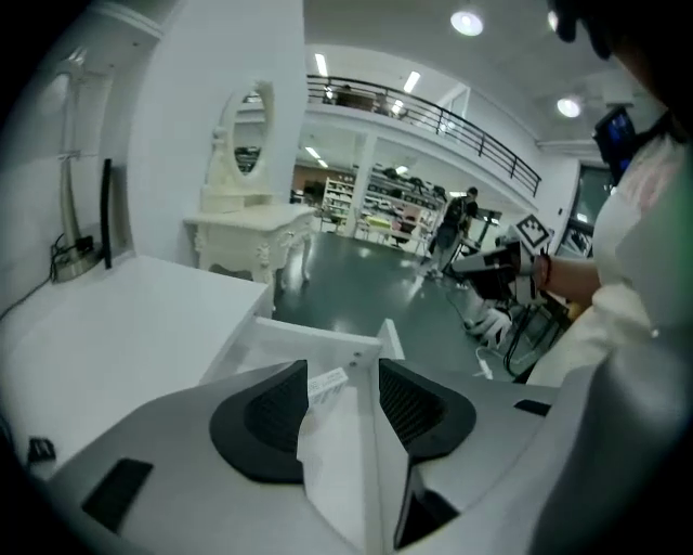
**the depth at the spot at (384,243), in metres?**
roughly 4.111 metres

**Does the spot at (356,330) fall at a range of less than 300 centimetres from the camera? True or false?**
true

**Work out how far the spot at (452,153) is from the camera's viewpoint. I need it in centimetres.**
roughly 252.2 centimetres

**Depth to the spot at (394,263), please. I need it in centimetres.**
roughly 272.4 centimetres

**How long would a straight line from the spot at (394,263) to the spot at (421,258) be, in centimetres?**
roughly 115.9 centimetres

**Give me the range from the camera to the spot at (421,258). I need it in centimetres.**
roughly 345.1 centimetres

